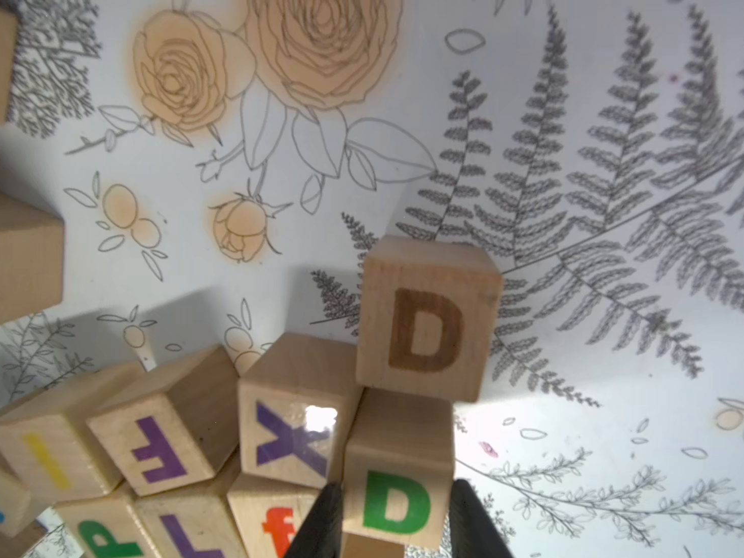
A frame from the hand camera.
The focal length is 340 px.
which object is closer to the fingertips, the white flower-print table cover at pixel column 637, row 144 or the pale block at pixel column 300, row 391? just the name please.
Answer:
The pale block.
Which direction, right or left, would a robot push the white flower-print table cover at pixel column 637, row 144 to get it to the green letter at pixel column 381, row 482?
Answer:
Left.
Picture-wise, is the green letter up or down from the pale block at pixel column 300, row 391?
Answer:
Down.
